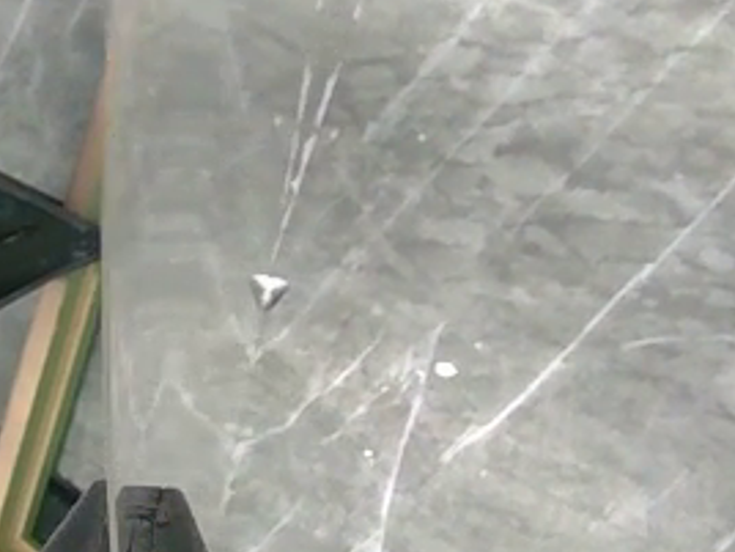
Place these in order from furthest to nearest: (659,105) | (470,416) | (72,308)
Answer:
(72,308), (470,416), (659,105)

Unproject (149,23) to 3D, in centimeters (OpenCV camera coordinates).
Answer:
(-9.2, -10.5, 49.8)

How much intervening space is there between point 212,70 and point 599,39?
0.158m

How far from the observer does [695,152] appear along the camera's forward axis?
1.260ft

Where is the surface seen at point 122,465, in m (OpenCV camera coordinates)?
(-0.109, 0.084, 0.513)

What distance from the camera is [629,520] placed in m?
0.397

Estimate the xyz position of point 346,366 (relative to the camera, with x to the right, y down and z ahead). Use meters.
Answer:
(-0.009, 0.034, 0.452)

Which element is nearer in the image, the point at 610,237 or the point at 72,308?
the point at 610,237

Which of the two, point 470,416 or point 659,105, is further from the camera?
point 470,416

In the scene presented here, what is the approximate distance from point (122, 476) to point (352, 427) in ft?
0.406

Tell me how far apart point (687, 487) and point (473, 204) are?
11.6cm

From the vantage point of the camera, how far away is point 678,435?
1.273 feet

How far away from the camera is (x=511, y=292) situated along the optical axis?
0.416m

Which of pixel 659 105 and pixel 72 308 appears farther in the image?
pixel 72 308

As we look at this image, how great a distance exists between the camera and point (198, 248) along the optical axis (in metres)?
0.487

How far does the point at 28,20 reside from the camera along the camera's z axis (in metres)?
0.536

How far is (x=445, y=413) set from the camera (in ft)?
1.410

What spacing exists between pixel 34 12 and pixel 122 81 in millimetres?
66

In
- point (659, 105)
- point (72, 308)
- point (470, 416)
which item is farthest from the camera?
point (72, 308)

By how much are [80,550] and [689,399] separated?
303 mm

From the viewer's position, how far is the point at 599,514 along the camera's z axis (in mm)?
402

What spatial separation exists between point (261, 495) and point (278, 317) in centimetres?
7.2

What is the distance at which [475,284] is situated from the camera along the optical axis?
1.387ft
